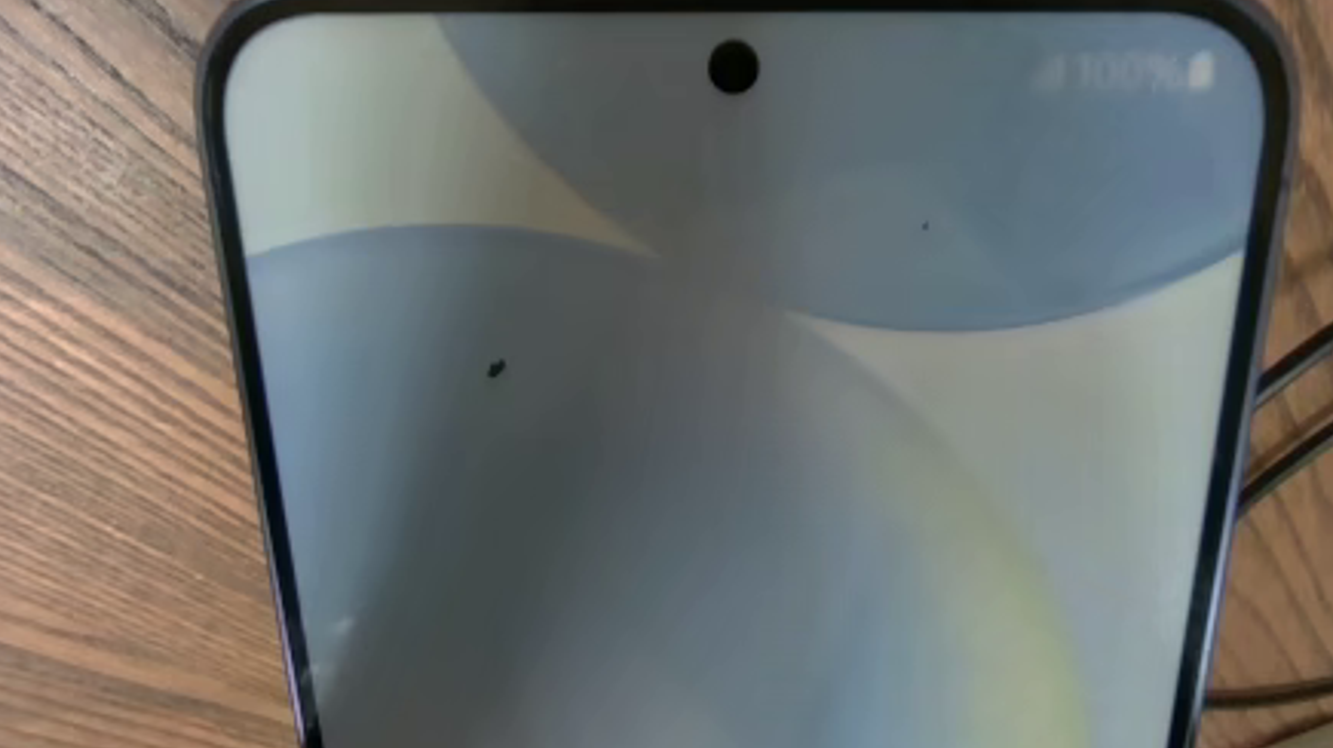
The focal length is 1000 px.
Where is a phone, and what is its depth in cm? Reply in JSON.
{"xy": [749, 280], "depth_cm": 6.8}
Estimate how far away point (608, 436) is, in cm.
7.3
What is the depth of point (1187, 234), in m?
0.065
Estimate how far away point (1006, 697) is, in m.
0.079
